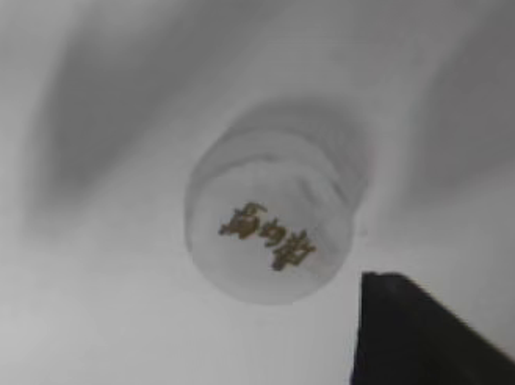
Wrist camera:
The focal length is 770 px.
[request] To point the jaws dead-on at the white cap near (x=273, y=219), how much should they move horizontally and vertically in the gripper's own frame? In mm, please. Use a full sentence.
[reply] To line the gripper up with the white cap near (x=273, y=219), it should move 17 mm to the right and 18 mm up.
